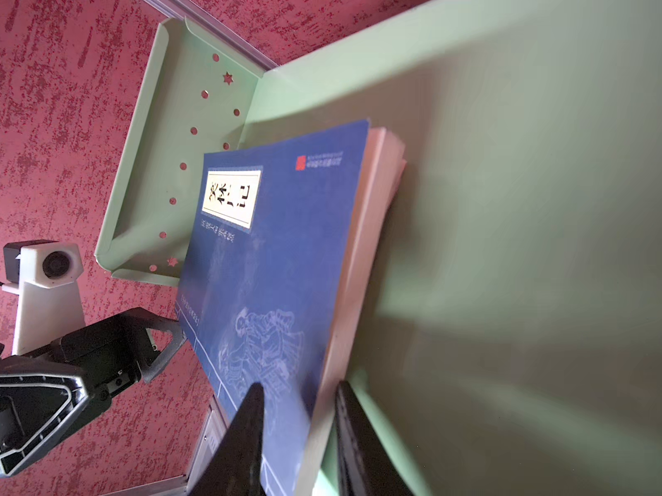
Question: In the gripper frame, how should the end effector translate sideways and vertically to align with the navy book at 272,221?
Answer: left: 8 mm / up: 37 mm

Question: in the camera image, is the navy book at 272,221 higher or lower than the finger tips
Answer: higher

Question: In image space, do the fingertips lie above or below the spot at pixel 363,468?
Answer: above

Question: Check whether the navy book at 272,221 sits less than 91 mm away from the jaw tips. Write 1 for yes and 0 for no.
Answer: 1

